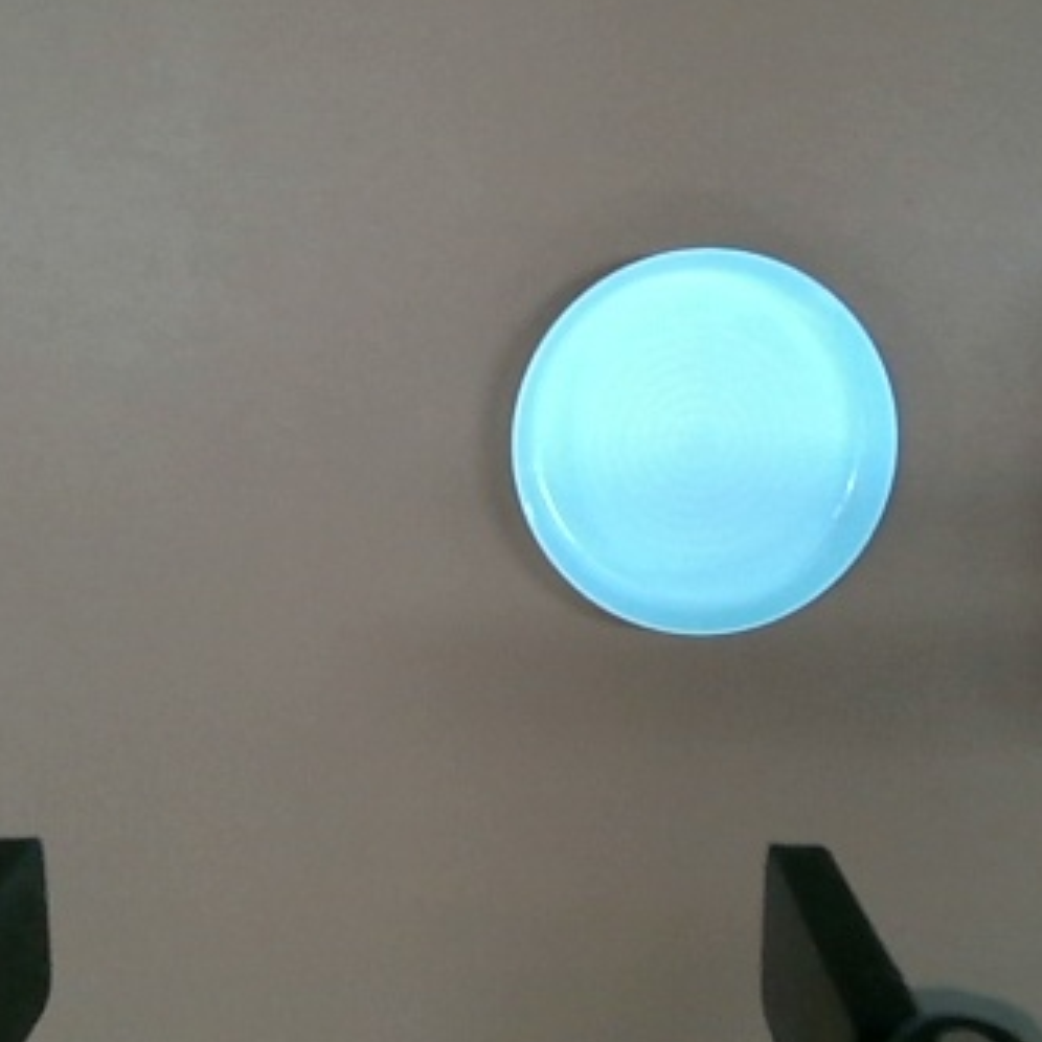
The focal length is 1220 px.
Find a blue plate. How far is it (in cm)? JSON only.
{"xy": [704, 422], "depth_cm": 59.5}
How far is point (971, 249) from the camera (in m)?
0.600
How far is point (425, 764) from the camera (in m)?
0.610
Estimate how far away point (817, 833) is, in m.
0.622
